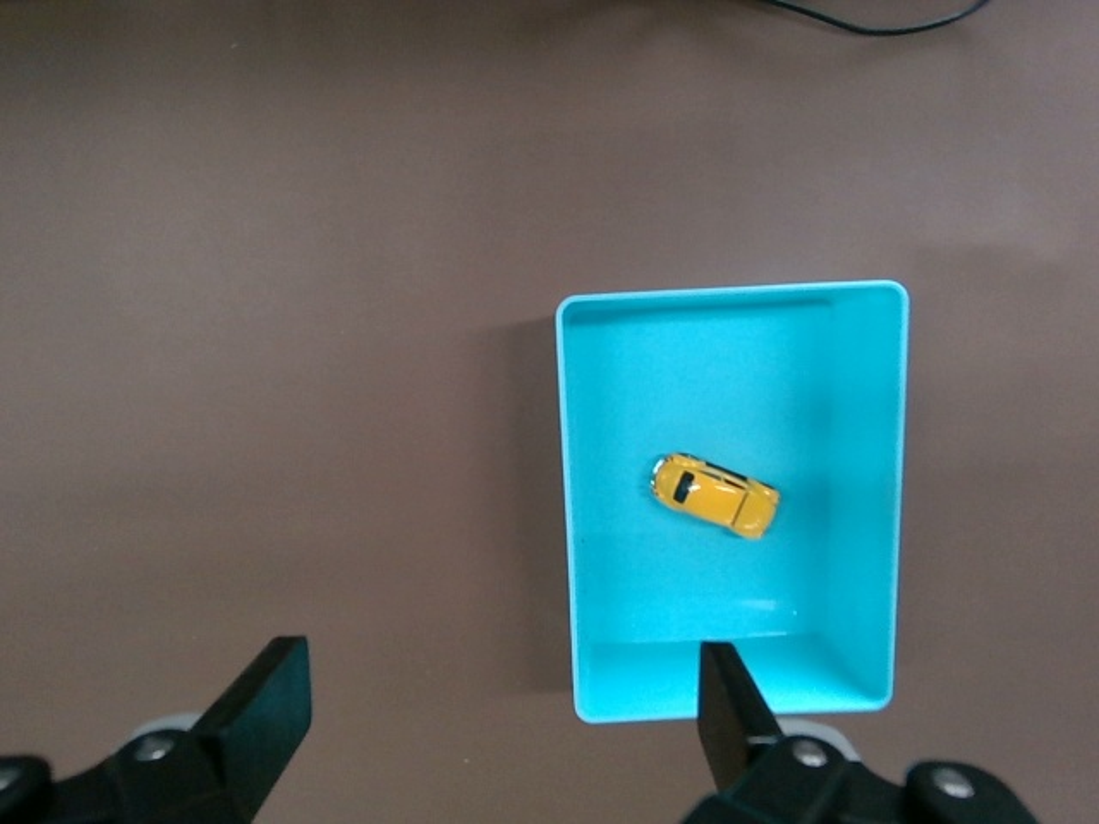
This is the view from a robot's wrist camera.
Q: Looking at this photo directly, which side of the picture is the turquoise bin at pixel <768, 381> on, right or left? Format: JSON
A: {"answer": "right"}
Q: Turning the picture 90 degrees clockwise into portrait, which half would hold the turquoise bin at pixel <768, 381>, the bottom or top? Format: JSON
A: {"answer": "bottom"}
